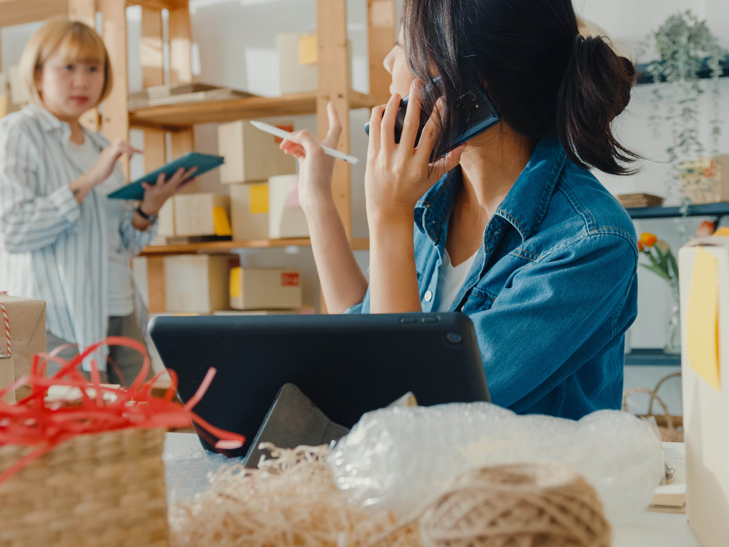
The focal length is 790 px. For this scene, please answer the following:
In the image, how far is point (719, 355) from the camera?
509 millimetres

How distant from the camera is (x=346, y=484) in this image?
0.52m

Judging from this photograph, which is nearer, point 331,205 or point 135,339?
point 331,205

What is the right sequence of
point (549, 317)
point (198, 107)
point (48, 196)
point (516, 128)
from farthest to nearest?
1. point (198, 107)
2. point (48, 196)
3. point (516, 128)
4. point (549, 317)

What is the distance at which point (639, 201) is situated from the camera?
246cm

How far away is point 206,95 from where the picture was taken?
9.08ft

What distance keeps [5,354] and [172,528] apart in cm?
61

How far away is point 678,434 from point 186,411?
208 cm

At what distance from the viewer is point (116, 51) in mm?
2940

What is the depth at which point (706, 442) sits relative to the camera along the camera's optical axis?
56 cm

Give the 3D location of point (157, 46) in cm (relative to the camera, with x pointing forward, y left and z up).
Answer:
(318, 83, 92)

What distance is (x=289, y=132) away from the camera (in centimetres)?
185

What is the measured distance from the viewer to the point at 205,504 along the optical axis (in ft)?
1.75

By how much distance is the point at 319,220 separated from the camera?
134 centimetres

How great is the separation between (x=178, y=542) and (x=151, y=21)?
3011 mm

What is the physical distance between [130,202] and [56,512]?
2.30 m

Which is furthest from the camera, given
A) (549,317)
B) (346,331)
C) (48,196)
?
(48,196)

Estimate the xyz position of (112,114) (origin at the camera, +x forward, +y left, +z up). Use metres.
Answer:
(2.92, 0.93, 0.59)

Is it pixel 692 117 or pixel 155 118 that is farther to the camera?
pixel 155 118

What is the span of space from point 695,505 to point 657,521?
2.8 inches

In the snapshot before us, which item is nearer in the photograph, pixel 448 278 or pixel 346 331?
pixel 346 331

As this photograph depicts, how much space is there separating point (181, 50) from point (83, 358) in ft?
9.67

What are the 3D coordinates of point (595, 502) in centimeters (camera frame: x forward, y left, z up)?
(42, -12, -12)
